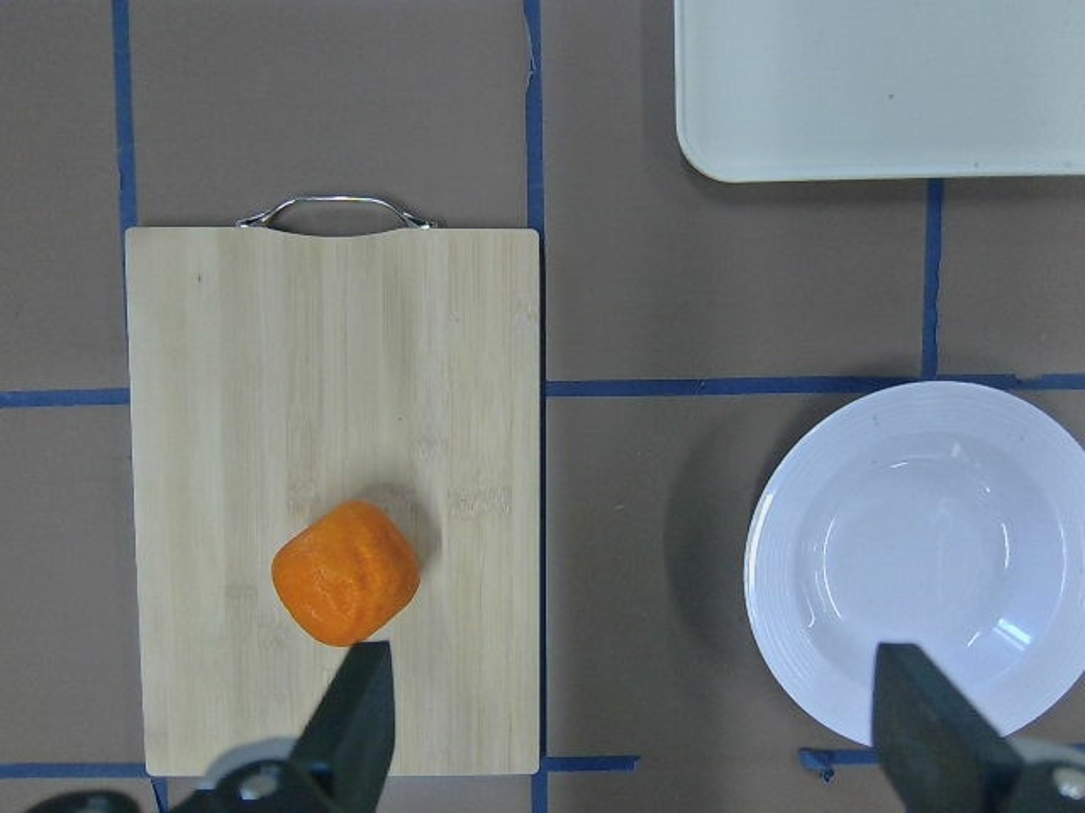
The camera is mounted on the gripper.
If the image were mistakenly rotated 180 degrees, which side of centre would the orange at (x=344, y=575) land on, left or right? right
If a spotlight crossed the photo starting at the left edge, would it light the round plate at (x=924, y=561) after or before lighting the centre? after
Which border of the image, left or right, is nearer to the round plate at (x=924, y=561)? right
